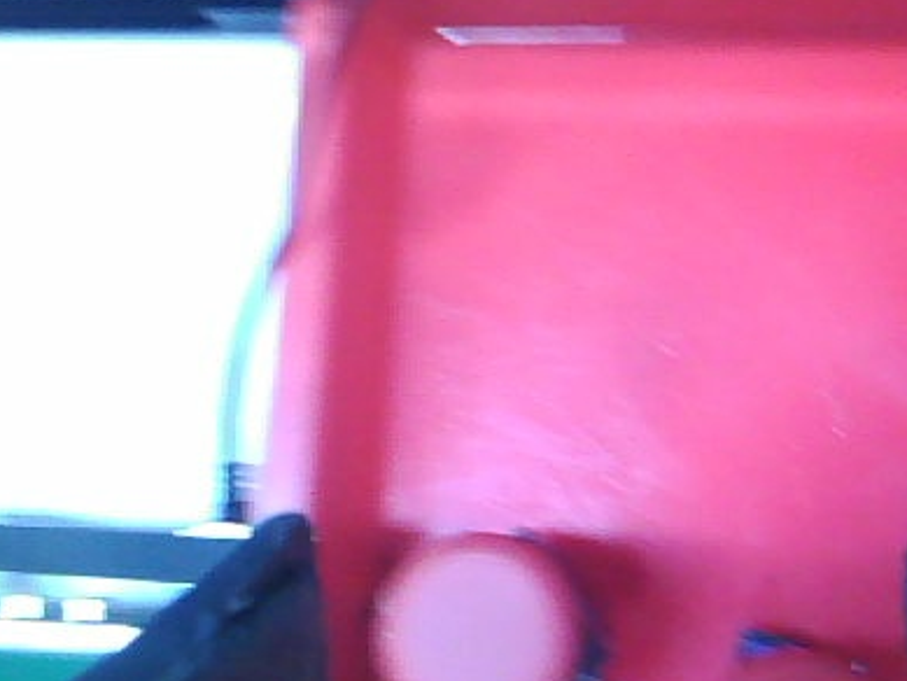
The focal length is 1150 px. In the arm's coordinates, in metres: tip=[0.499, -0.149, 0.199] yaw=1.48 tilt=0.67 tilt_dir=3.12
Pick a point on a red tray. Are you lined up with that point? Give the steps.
Red tray: at (684, 267)
Spot straight below the gripper: (667, 624)
Gap right in the image ≈ 0.008 m
Gap up in the image ≈ 0.091 m
Image right, in the arm's axes = (cos(yaw), sin(yaw)) = (cos(1.48), sin(1.48)) = (0.091, 0.996)
Image up, in the arm's axes = (-sin(yaw), cos(yaw)) = (-0.996, 0.091)
Move = gap right × image right + gap up × image up = 0.008 × (0.091, 0.996) + 0.091 × (-0.996, 0.091) = (-0.090, 0.016) m
New position = tip + move = (0.499, -0.149) + (-0.090, 0.016) = (0.409, -0.133) m
Distance to move = √((-0.090)² + 0.016²) = 0.091 m
Lined up (within 0.02 m)? 0.091 ≥ 0.02, so no
